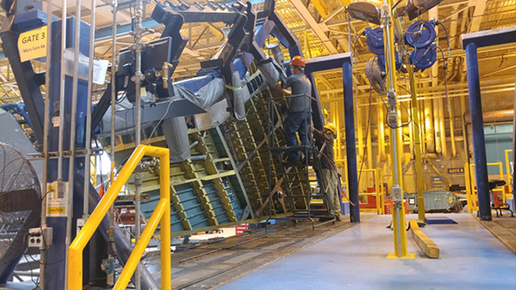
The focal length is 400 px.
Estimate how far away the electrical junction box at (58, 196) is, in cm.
308.6
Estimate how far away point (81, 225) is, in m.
2.723
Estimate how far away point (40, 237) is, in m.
3.074
